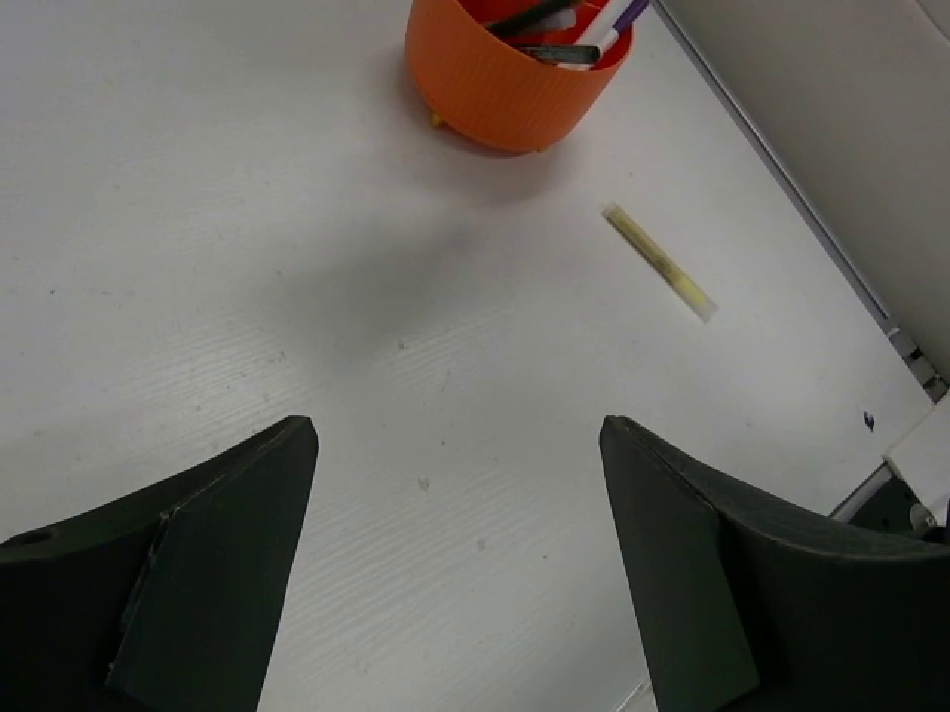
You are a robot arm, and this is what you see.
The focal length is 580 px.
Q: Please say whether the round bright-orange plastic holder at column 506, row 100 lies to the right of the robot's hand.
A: yes
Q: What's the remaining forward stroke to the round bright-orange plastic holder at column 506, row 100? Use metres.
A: approx. 0.293 metres
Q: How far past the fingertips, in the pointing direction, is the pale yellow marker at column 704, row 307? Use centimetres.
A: approx. 24.3 centimetres
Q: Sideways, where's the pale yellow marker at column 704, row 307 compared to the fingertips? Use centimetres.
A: right by 18.6 centimetres
